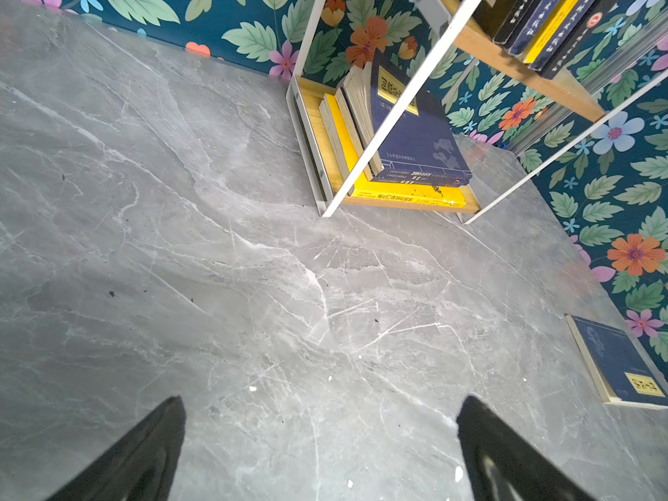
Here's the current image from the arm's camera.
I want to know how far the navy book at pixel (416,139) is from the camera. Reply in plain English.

37.3 cm or so.

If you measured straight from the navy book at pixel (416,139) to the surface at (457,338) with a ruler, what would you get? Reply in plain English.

Around 24.4 cm, point to point.

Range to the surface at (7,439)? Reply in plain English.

Somewhere near 14.7 cm.

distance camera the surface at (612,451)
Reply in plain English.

39.4 cm from the camera.

